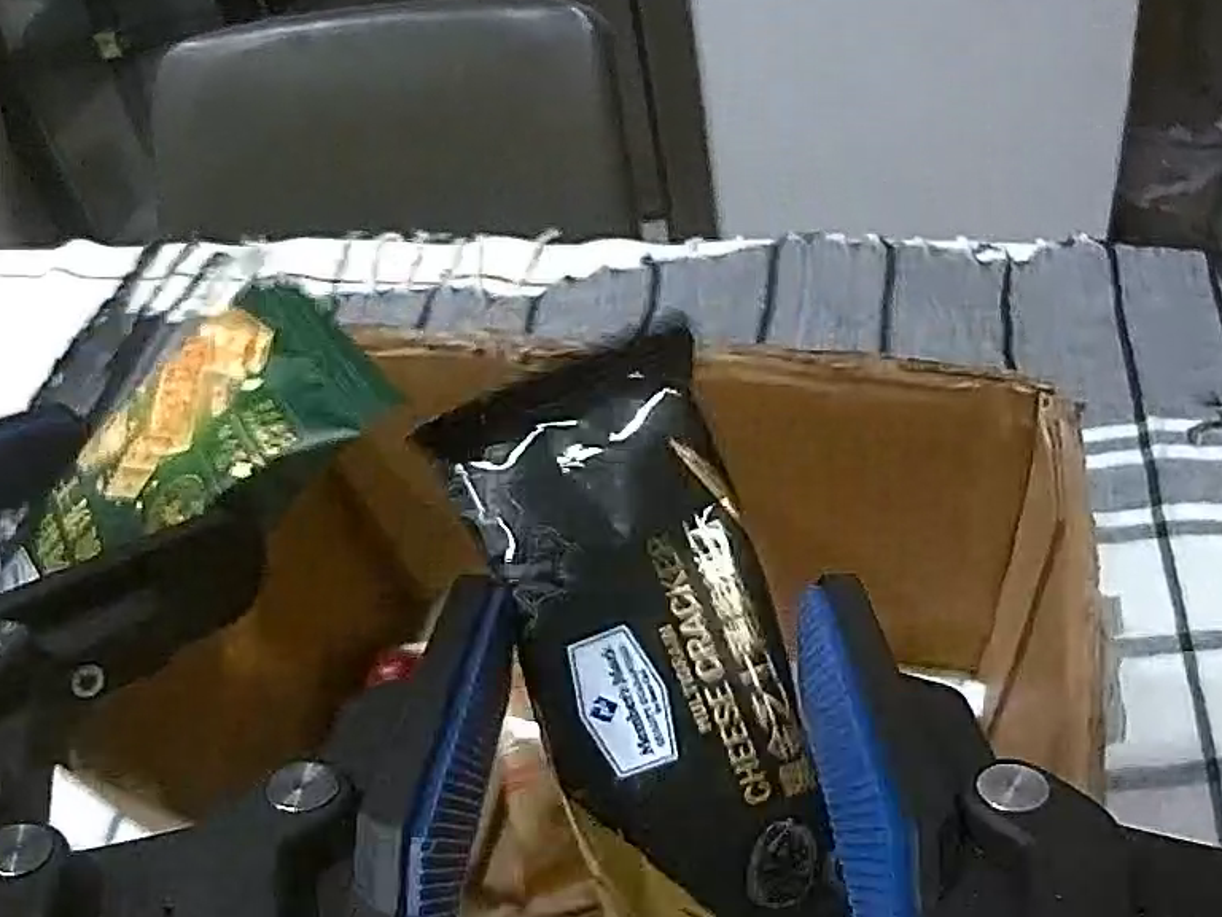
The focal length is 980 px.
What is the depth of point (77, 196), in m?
1.835
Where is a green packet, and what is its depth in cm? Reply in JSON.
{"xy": [245, 394], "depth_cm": 15.2}
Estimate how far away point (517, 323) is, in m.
0.508
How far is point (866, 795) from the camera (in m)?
0.085
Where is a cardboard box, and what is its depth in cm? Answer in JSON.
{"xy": [918, 479], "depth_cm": 25.7}
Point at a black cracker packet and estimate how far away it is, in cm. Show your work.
Location: (591, 479)
Edge pixels: (545, 736), (784, 647)
Span in pixels = sqrt((784 - 545)^2 + (736 - 647)^2) = 255 px
Real span: about 3.2 cm
Distance from the camera = focal length * real span / span in pixels = 980 * 3.2 / 255 = 12.3 cm
